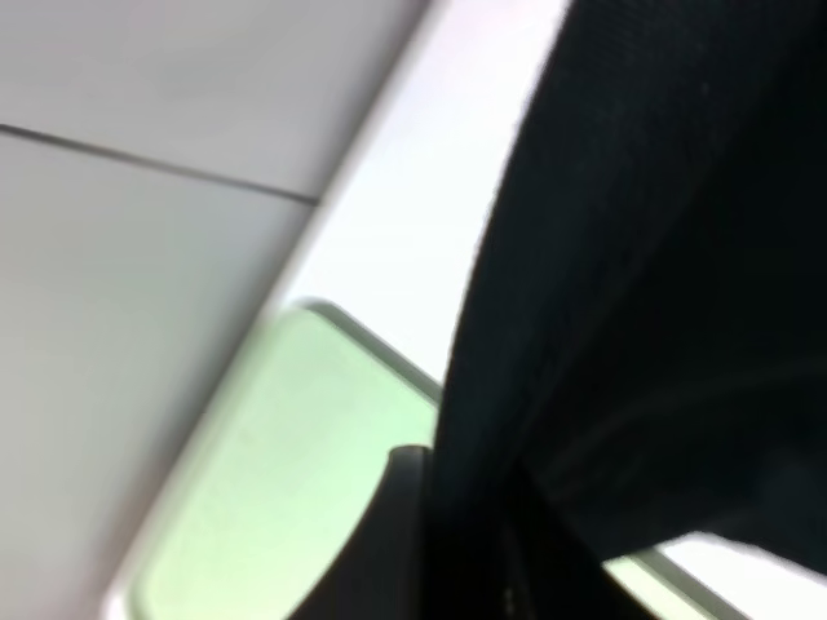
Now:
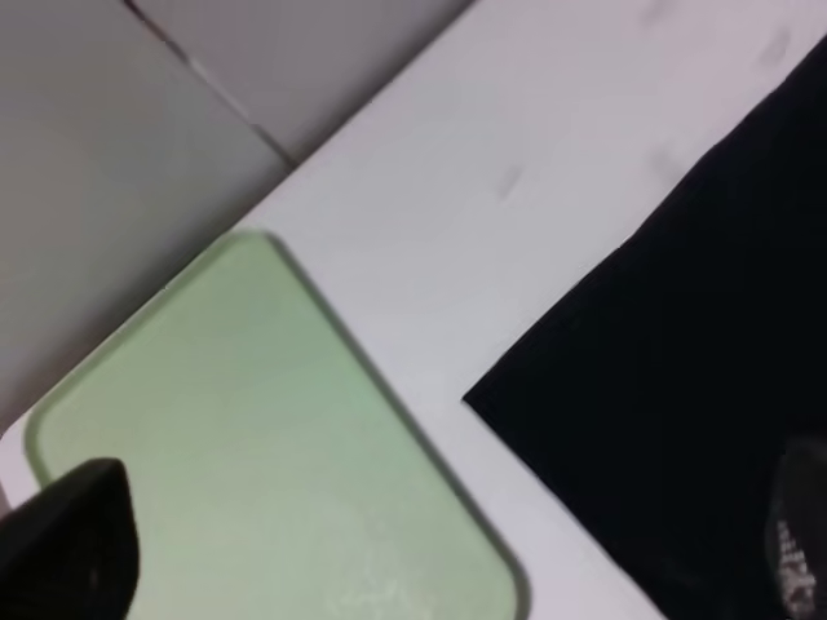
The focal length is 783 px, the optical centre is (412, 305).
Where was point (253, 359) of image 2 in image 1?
[377, 466]
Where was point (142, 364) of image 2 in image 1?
[253, 497]
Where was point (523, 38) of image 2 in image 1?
out of view
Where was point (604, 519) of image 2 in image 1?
out of view
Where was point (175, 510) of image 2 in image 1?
out of view
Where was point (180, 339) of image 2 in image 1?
[283, 457]
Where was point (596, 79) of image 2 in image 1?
out of view
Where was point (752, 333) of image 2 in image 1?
out of view
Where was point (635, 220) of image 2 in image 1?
out of view
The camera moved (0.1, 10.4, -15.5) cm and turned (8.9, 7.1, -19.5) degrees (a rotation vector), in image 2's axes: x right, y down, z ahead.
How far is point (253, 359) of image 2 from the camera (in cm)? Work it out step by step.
Match in image 1: (377, 466)
Lens distortion: small
Corrected for the turn = (377, 466) rotated by (-8.9, -7.1, 19.5) degrees = (200, 560)
Shift in y = 560 − 359 = 201 px
Pixels from centre = 560 − 305 = 255 px
Depth = (focal length × move down − pixels from centre × move ahead) ÷ shift = (783 × 10.4 − 255 × (-15.5)) ÷ 201 = (8143.2 − (-3952.5)) ÷ 201 = 12095.7 ÷ 201 = 60.2 cm
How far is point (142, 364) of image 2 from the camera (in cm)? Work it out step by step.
Match in image 1: (253, 497)
Lens distortion: small
Corrected for the turn = (253, 497) rotated by (-8.9, -7.1, 19.5) degrees = (58, 552)
Shift in y = 552 − 364 = 188 px
Pixels from centre = 552 − 305 = 247 px
Depth = (focal length × move down − pixels from centre × move ahead) ÷ shift = (783 × 10.4 − 247 × (-15.5)) ÷ 188 = (8143.2 − (-3828.5)) ÷ 188 = 11971.7 ÷ 188 = 63.7 cm
